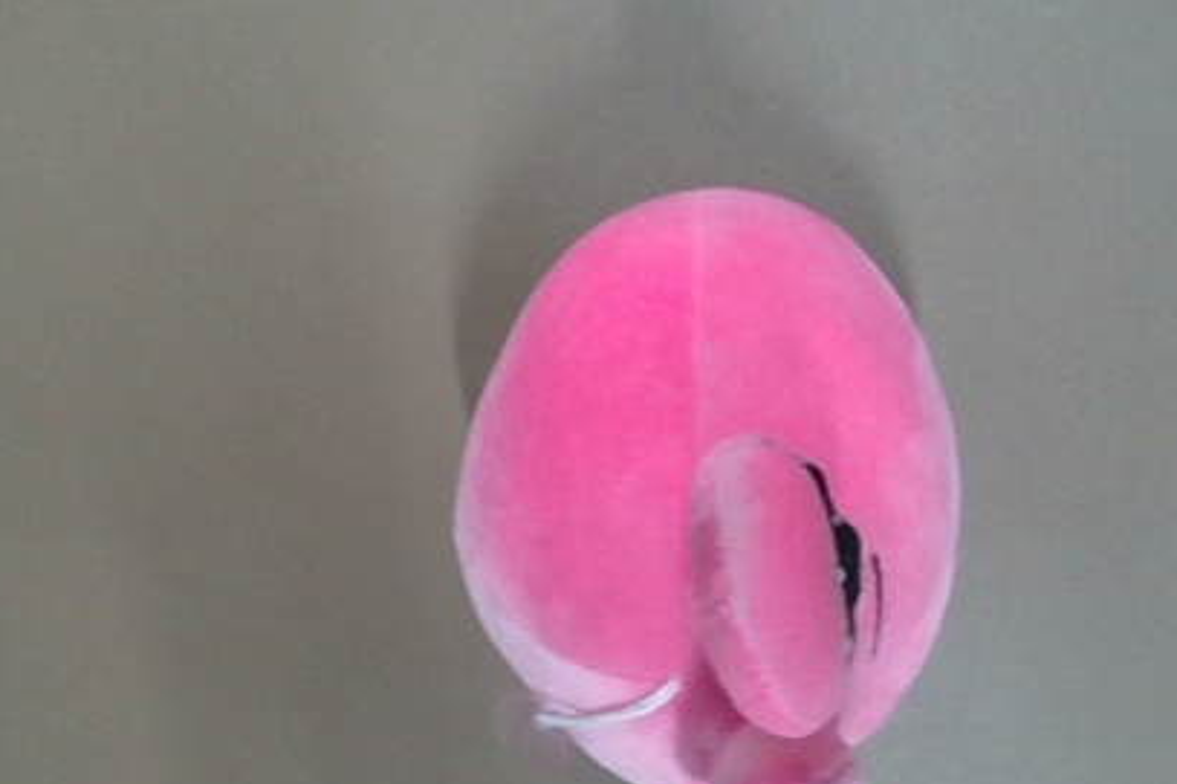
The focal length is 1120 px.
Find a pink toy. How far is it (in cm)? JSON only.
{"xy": [707, 525], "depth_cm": 22.8}
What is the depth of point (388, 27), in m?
0.358
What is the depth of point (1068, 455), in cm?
36.5
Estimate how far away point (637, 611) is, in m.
0.270
